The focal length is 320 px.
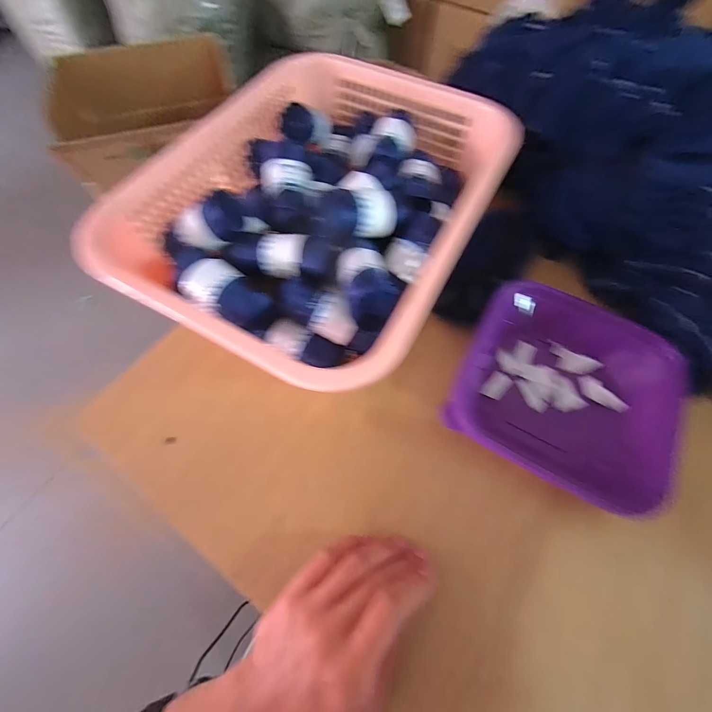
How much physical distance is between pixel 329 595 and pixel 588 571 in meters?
0.215

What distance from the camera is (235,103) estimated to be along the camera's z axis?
0.359m

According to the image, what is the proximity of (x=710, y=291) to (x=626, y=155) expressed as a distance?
0.150 m

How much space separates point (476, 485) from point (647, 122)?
35.7 cm

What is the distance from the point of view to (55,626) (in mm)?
1106

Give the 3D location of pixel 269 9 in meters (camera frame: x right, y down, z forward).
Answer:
(-0.352, -1.410, 1.296)

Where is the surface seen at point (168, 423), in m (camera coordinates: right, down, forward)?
(-0.180, 0.065, 0.305)

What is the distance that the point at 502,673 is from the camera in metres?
0.235

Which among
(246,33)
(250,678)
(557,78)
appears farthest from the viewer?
(246,33)

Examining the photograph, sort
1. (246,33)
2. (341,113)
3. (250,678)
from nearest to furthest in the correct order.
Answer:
(250,678)
(341,113)
(246,33)

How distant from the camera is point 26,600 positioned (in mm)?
1072

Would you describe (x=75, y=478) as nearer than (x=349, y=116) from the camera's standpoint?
No

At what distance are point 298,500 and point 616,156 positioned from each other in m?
0.439

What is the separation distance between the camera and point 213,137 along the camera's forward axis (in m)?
0.348

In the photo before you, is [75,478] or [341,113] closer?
[341,113]

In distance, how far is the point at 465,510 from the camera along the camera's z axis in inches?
10.95

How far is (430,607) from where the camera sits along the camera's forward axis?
0.250 meters

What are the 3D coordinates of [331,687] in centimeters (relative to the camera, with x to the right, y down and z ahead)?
(-1.5, 19.6, 18.8)

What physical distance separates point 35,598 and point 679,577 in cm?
171.1

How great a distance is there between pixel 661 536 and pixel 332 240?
0.386m

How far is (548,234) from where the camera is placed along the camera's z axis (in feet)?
1.205

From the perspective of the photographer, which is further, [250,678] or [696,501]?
[696,501]

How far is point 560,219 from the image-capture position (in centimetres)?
35.5
